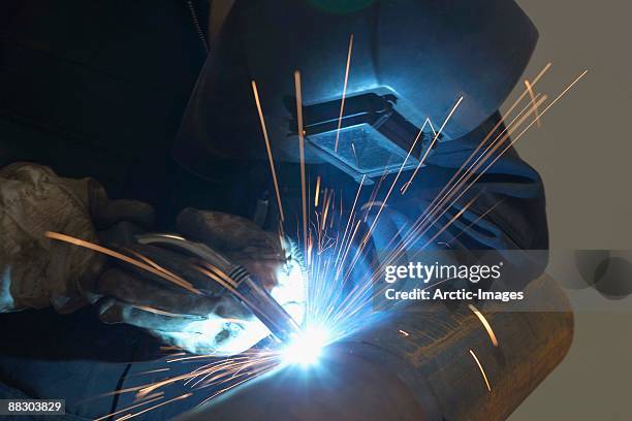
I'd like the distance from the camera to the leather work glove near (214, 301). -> It's about 61.6 centimetres away.
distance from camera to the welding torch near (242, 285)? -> The camera is 59.8 centimetres from the welding torch near (242, 285).
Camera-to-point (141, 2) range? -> Roughly 82.4 centimetres.
